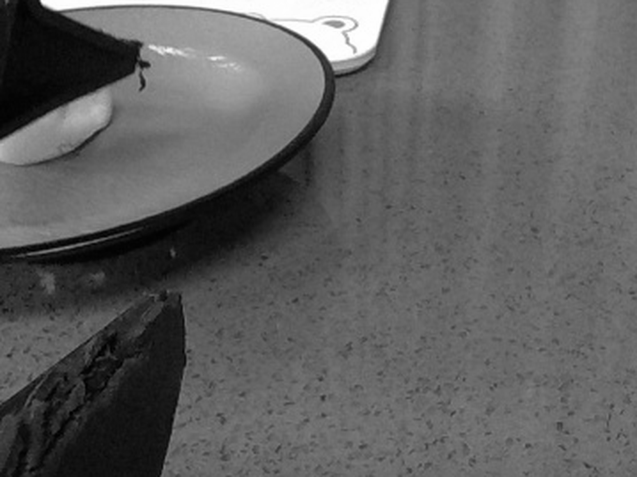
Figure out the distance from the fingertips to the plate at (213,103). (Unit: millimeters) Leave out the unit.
273
